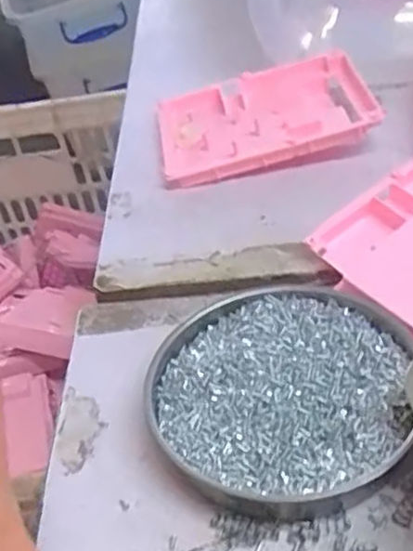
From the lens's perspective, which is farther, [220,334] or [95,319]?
[95,319]

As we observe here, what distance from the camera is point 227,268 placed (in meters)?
0.432

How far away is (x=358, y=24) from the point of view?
2.625 ft

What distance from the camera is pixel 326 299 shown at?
379mm

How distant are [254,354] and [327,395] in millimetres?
43

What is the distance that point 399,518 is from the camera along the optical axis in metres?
0.295

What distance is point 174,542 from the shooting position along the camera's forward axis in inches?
11.80

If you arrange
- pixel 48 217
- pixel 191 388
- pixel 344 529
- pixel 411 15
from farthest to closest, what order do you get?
pixel 48 217, pixel 411 15, pixel 191 388, pixel 344 529

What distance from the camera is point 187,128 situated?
56.5 cm

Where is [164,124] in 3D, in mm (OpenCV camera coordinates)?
(-34, -120, 583)

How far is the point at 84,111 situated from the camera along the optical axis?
1.311 metres

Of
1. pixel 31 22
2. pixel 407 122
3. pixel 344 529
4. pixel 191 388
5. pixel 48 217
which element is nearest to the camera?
pixel 344 529

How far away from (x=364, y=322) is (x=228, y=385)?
8.2cm

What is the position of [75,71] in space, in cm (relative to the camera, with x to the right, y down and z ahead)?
(-29.8, -45.9, 166.4)

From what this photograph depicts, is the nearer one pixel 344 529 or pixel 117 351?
pixel 344 529

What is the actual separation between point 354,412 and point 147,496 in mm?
109

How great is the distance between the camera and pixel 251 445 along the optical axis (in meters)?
0.321

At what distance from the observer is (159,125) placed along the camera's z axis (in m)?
0.585

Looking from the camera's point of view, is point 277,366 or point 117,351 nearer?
point 277,366

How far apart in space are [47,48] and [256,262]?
1.399 meters

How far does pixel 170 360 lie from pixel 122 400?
37 mm

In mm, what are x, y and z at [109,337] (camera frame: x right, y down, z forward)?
(-58, 38, 414)

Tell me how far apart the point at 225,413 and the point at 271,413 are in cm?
2.3
